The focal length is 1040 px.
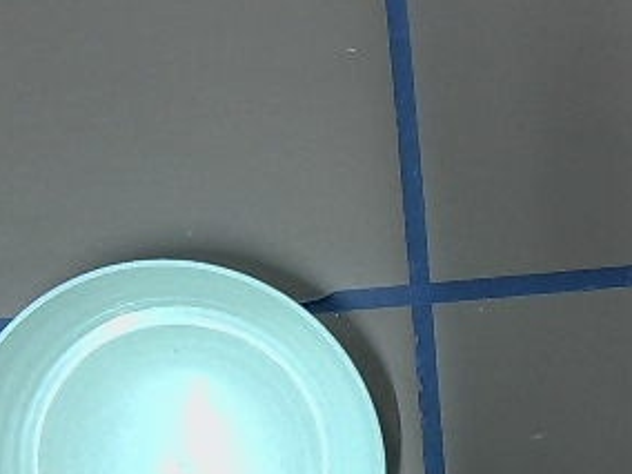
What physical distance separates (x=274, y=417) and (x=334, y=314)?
5.6cm

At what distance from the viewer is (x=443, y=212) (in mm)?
486

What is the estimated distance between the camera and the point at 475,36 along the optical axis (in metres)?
0.484

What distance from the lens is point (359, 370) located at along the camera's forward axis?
0.491 meters

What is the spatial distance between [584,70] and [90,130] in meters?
0.230

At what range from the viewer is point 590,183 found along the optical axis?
1.572 feet

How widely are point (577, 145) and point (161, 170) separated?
0.194 meters

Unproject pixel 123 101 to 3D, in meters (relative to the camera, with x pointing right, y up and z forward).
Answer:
(-0.087, 0.062, 0.501)

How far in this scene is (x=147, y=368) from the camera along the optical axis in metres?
0.496

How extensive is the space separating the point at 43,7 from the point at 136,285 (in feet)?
0.442

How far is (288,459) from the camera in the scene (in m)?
0.489

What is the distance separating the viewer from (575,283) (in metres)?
0.480

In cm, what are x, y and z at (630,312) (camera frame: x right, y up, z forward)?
(14.8, -3.5, 47.8)

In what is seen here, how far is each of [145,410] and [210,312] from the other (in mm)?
56

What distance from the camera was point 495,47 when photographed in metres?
0.483

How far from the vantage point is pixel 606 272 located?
18.86 inches

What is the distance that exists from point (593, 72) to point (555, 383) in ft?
0.481

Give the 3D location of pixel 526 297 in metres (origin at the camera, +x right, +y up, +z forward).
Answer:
(0.099, -0.028, 0.483)
